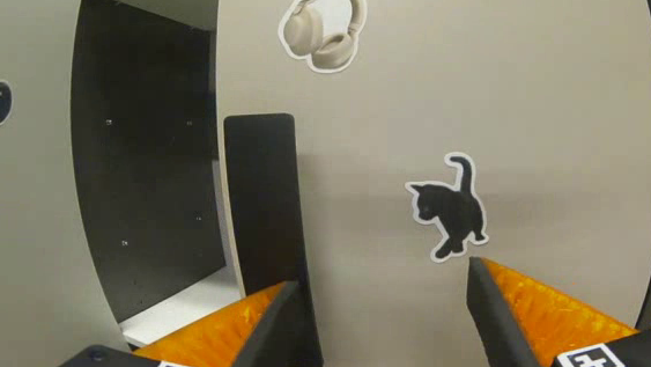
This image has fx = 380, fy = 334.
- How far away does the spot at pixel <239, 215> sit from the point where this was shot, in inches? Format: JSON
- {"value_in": 6.9}
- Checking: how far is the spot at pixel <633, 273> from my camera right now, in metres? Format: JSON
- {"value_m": 0.161}
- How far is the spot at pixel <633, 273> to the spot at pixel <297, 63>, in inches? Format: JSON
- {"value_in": 9.6}
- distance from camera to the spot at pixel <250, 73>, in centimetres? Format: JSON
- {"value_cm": 19.4}
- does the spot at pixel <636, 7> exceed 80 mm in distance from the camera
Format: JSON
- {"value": true}
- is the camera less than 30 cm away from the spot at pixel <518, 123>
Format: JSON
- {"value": true}
